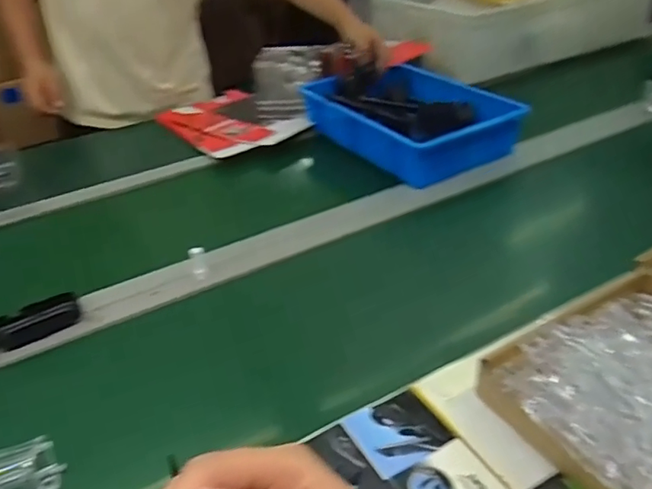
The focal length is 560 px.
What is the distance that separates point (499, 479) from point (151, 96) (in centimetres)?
122.0

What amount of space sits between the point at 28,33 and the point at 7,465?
117.9 centimetres

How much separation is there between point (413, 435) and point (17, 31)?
1.341m

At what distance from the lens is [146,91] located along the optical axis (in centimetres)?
139.0

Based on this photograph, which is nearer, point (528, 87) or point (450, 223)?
point (450, 223)

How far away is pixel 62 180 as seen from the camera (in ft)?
4.682

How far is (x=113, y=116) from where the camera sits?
54.97 inches

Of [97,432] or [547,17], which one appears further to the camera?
[547,17]

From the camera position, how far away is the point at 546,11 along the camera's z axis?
4.753 ft

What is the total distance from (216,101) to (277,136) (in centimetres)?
31.1

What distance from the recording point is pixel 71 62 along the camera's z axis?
4.345ft

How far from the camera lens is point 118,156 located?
4.738 feet

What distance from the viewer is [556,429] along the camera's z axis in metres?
0.507

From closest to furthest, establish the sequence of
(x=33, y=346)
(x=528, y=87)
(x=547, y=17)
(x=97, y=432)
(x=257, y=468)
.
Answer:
(x=257, y=468) → (x=33, y=346) → (x=97, y=432) → (x=547, y=17) → (x=528, y=87)

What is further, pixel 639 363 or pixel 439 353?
pixel 439 353

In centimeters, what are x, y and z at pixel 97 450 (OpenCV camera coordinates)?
(-37.2, 33.5, 89.6)

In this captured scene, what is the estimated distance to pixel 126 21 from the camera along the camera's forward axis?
1299mm

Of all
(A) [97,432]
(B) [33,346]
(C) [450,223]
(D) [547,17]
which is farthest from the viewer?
(D) [547,17]

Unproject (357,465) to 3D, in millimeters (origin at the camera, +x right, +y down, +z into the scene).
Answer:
(30, 213, 536)

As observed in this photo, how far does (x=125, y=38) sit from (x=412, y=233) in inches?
32.47

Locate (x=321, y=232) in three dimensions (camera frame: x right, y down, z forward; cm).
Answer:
(-0.9, -2.0, 92.7)

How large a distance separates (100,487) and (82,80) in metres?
0.943

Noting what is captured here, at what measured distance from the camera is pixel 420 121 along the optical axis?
1206mm
